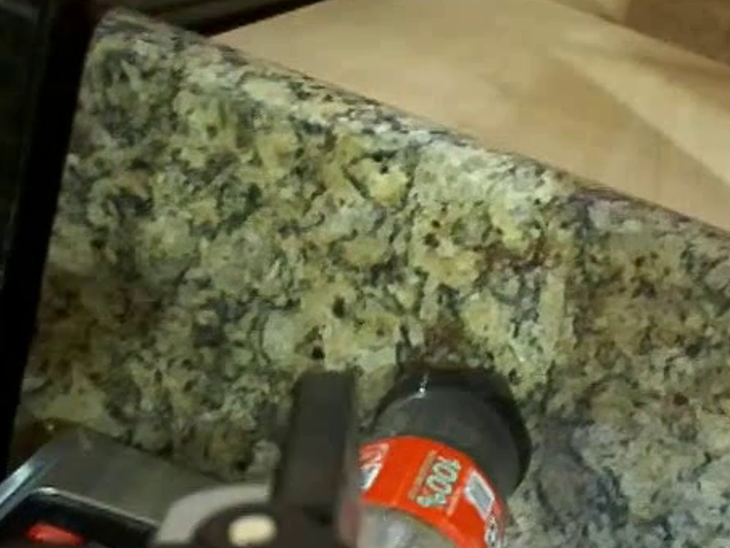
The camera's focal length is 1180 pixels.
Depth of the surface at (482, 97) from the viewer?
Answer:
0.738 m.
Depth of the surface at (111, 435) from the viewer?
Answer:
0.604 m.
Depth of the surface at (70, 463) from the viewer?
Answer:
0.545 m.
Depth of the surface at (442, 100) from the viewer?
Answer:
0.708 m.
Depth of the surface at (131, 145) from the viewer?
Answer:
0.551 m.
